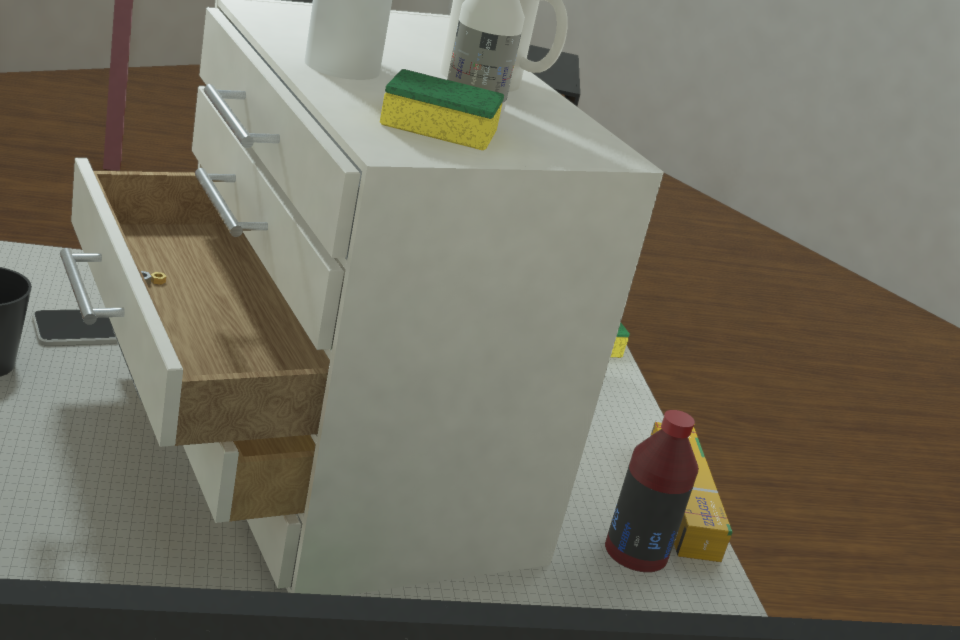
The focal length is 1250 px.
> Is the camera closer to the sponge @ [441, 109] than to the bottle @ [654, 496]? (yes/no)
yes
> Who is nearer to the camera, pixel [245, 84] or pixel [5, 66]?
pixel [245, 84]
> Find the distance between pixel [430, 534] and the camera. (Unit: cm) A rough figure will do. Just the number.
114
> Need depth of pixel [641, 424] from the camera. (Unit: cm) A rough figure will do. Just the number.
151
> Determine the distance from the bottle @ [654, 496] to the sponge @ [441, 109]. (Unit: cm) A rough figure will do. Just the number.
45
